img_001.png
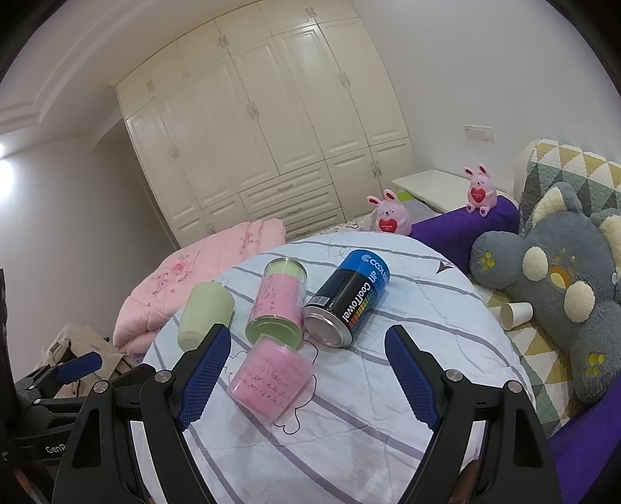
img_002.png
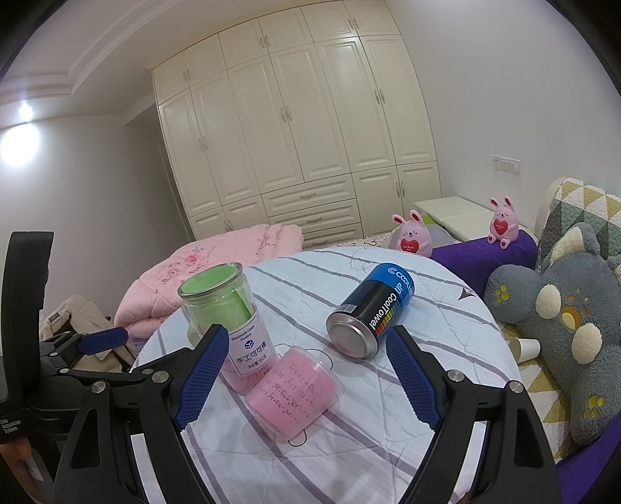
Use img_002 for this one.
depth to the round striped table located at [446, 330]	23.8 centimeters
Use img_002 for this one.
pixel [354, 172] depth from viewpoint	188.4 centimeters
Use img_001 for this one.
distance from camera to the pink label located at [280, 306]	26.5 centimeters
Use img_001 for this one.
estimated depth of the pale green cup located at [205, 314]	31.5 centimeters
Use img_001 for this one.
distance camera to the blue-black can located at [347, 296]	24.4 centimeters
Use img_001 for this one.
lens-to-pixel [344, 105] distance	164.3 centimeters
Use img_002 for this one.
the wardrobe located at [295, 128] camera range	175.7 centimeters
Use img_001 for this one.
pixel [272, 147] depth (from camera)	181.5 centimeters
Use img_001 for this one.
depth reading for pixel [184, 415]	6.0 centimeters
